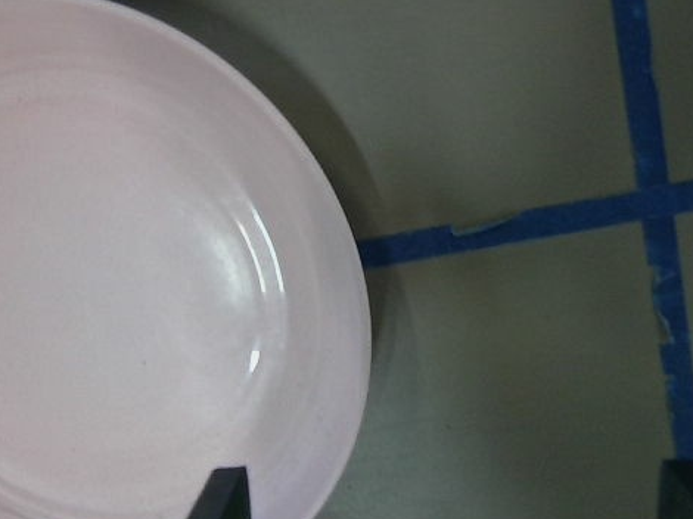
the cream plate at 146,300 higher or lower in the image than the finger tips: higher
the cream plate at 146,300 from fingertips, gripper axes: 97 mm to the left; 28 mm up; 73 mm forward
